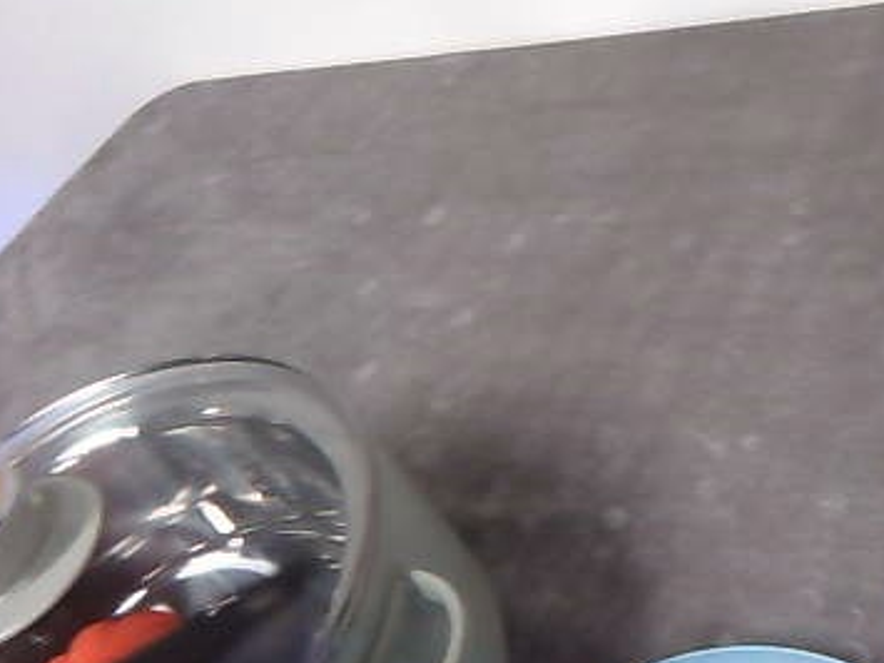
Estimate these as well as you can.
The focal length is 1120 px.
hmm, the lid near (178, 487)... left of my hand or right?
Left

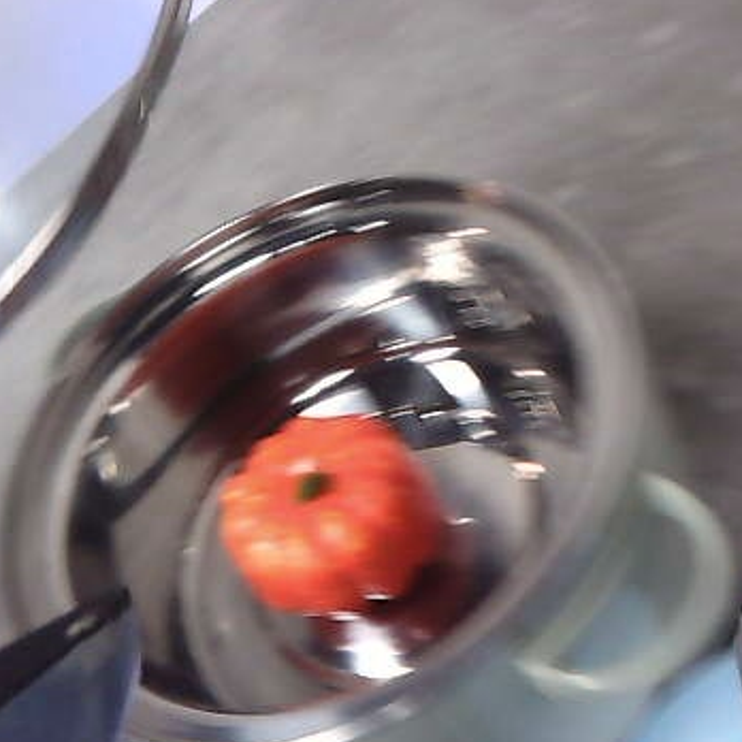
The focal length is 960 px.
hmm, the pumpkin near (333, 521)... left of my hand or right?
Left

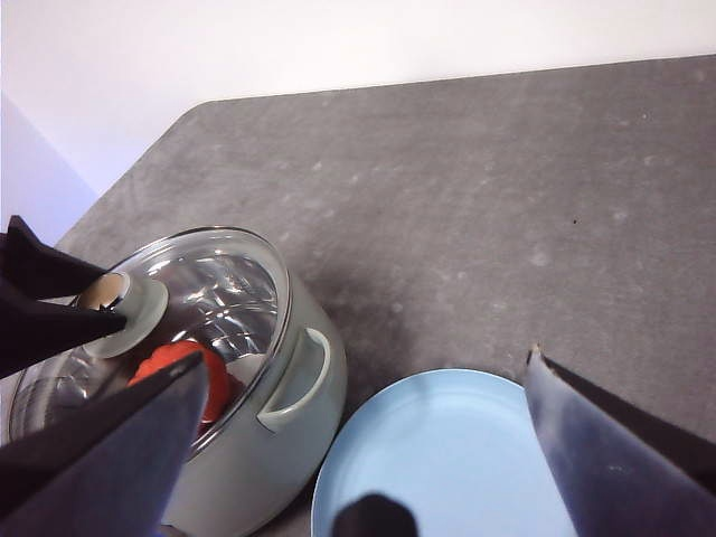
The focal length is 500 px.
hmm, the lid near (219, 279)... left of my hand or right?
Left

